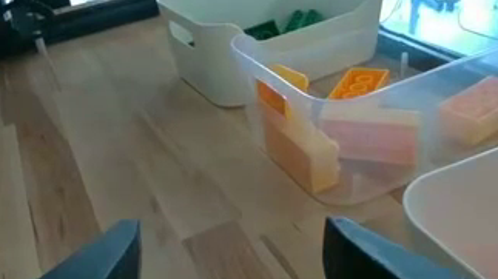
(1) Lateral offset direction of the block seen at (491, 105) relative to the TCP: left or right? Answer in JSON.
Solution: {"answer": "right"}
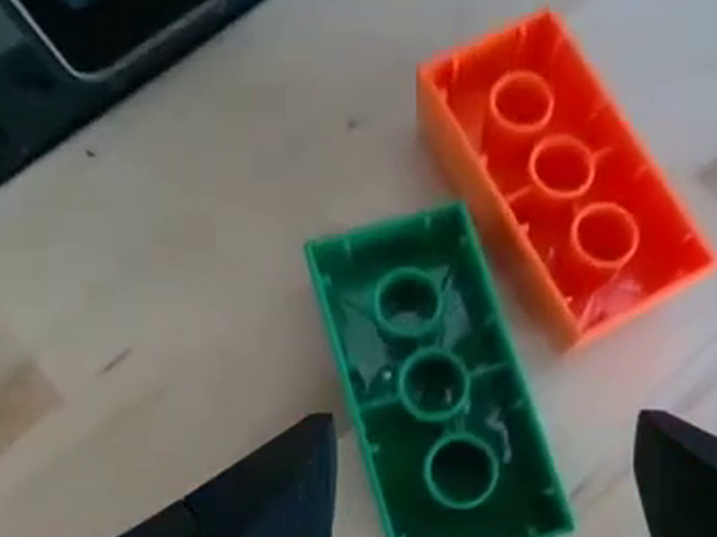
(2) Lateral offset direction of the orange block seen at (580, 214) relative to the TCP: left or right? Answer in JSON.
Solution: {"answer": "right"}
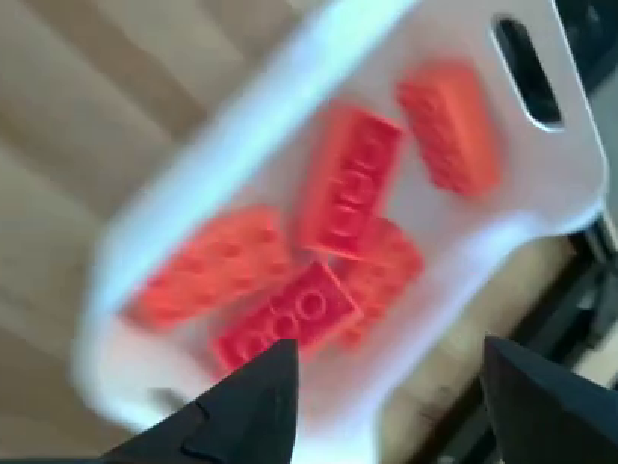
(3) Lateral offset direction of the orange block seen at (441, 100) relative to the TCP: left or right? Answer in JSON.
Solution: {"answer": "right"}
